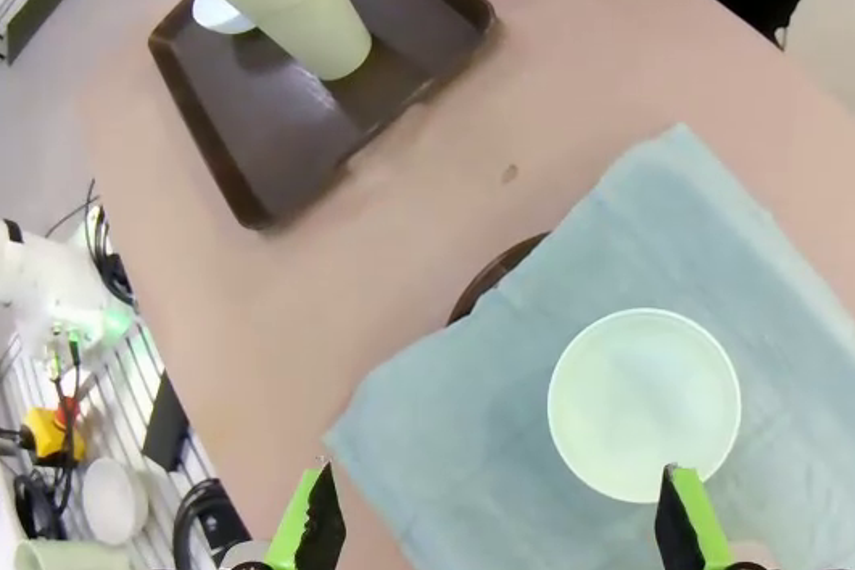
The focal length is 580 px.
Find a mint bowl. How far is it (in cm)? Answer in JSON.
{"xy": [646, 403], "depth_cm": 33.7}
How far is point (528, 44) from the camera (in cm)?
45.5
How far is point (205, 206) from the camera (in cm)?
51.8
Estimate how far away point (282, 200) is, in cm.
48.5
